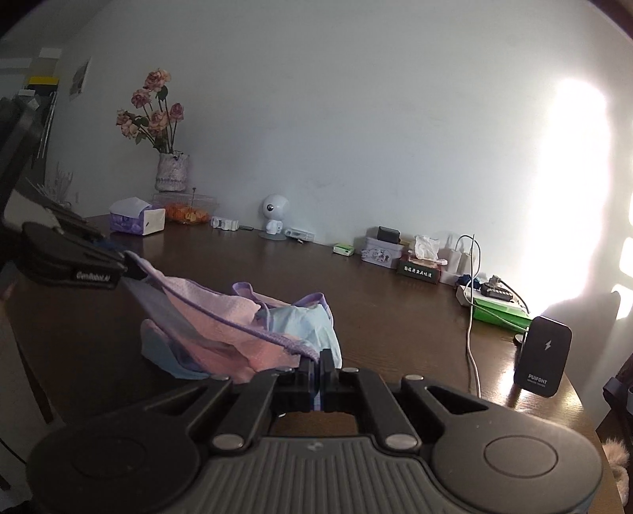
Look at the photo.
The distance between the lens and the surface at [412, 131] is 72.7 centimetres.
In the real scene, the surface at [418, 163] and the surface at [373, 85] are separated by 27.8 centimetres, point to point.
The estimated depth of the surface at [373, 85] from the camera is 72.1 centimetres.
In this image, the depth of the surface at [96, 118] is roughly 124.5 centimetres.
